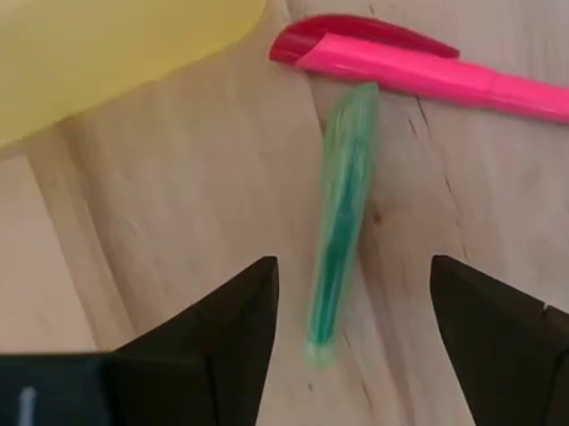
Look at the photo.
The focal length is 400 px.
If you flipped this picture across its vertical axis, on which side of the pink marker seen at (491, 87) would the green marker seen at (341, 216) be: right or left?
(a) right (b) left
a
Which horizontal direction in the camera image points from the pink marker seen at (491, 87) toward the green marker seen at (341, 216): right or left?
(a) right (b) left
b
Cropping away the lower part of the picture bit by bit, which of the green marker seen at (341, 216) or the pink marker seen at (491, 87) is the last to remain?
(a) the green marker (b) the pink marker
b
